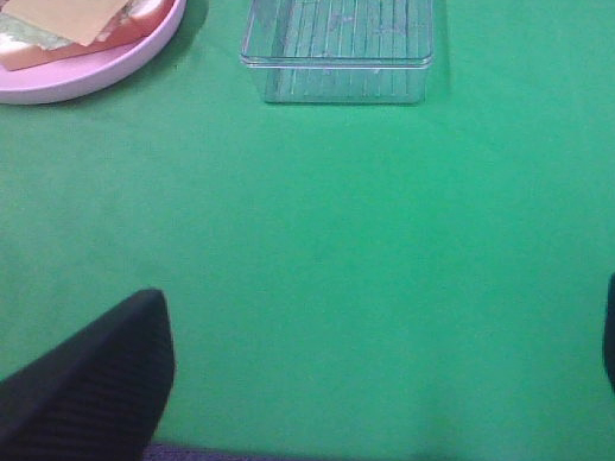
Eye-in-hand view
Q1. How far does the plate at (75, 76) lie from the point of view of this shot?
A1. ~45.2cm

Q2. How far does the sandwich lie from the point of view of this shot?
A2. ~44.9cm

Q3. Tell me the sideways offset of the sandwich relative to the end effector.
A3. Left 25.4cm

Q4. The gripper must shift which way to line up with the plate, left or right?
A4. Left

